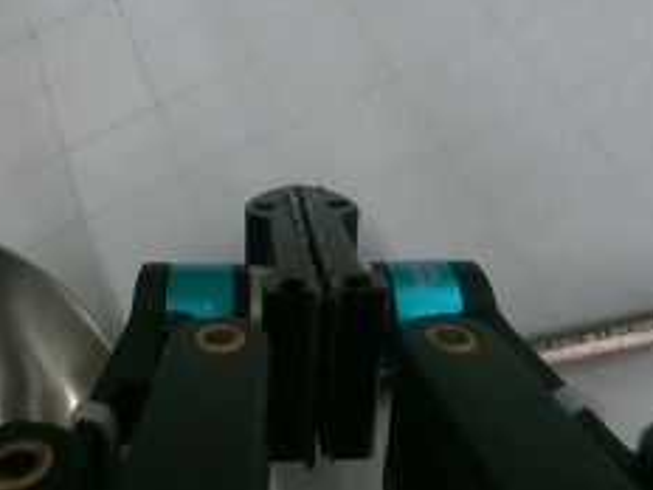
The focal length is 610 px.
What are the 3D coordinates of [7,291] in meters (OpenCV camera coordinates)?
(-0.055, 0.008, 0.099)

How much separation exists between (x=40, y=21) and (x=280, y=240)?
0.11 metres

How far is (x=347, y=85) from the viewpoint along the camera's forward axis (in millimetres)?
128

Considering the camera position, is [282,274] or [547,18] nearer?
[282,274]

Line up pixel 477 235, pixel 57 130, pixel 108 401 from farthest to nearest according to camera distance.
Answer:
pixel 57 130, pixel 477 235, pixel 108 401

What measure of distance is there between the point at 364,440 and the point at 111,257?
66mm

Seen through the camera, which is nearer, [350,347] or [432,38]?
[350,347]

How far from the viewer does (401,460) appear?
0.07 m

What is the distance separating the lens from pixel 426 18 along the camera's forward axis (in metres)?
0.13

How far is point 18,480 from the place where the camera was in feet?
0.17

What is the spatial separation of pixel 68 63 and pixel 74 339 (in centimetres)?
7.7

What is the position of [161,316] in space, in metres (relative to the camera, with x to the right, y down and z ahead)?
(-0.021, 0.009, 0.076)

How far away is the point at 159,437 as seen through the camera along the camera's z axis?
0.173 feet

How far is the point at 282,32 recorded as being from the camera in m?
0.14

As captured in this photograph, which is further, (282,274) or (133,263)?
(133,263)

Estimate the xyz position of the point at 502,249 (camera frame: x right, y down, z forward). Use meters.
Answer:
(0.030, 0.001, 0.111)

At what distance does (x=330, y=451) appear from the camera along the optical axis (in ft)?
0.26

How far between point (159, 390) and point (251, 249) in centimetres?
3.9

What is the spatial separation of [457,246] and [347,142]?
0.03 metres

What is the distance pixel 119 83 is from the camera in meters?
0.14

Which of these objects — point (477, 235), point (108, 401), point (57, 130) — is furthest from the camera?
point (57, 130)

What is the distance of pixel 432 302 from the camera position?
0.08 meters
